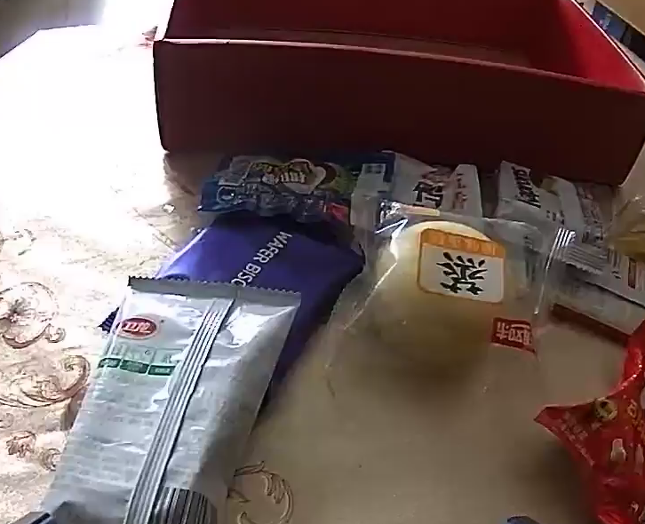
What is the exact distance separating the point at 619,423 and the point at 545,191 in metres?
0.14

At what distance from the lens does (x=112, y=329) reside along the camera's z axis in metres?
0.24

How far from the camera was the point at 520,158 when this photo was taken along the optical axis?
14.52 inches

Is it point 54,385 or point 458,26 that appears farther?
point 458,26

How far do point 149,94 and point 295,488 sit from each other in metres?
0.28

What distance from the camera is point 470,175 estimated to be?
335mm

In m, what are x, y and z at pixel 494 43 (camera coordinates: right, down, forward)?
(0.137, -0.176, 0.497)

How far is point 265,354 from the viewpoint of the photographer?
23.6cm

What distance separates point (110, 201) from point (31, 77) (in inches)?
6.25

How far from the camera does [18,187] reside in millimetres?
324

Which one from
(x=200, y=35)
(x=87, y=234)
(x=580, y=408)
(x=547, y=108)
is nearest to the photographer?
(x=580, y=408)

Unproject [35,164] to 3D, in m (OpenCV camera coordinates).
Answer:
(-0.156, -0.058, 0.340)

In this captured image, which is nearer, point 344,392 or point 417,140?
point 344,392

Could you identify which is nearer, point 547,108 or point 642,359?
point 642,359

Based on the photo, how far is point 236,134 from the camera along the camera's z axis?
1.146 feet

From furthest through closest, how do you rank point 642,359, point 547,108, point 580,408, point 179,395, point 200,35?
point 200,35
point 547,108
point 642,359
point 580,408
point 179,395

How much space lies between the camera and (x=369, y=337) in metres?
0.28

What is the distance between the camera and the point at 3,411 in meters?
0.23

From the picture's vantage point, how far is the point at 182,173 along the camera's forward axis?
0.34 meters

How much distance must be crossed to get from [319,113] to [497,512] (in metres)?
0.22

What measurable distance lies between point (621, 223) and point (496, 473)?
187 mm

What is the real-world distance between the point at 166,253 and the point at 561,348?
187 millimetres

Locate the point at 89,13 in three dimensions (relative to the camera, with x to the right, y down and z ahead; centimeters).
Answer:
(-44.2, -50.1, 117.9)
